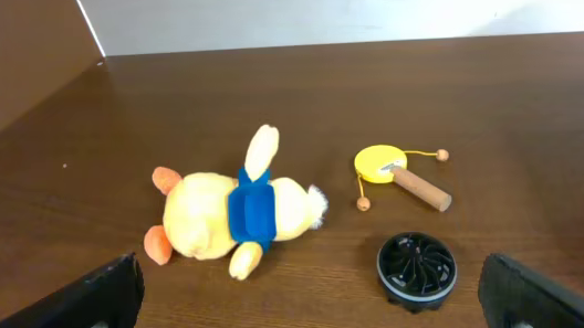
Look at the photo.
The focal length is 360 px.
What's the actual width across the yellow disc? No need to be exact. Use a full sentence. The real width of the yellow disc is roughly 5 cm.
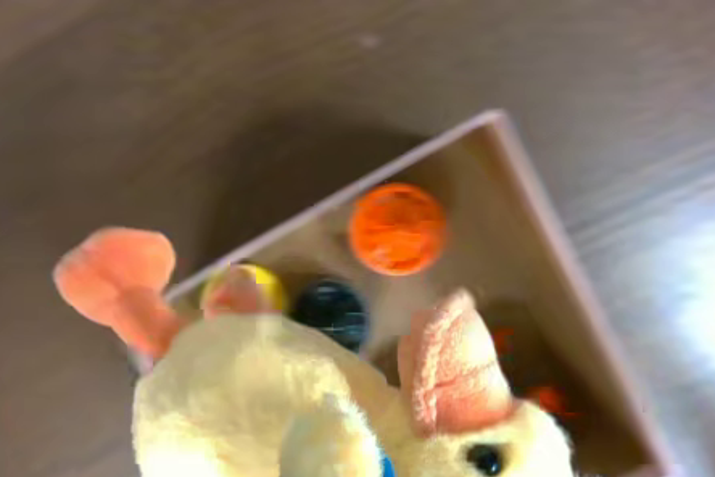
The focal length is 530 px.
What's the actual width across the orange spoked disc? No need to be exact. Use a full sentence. The real width of the orange spoked disc is roughly 5 cm.
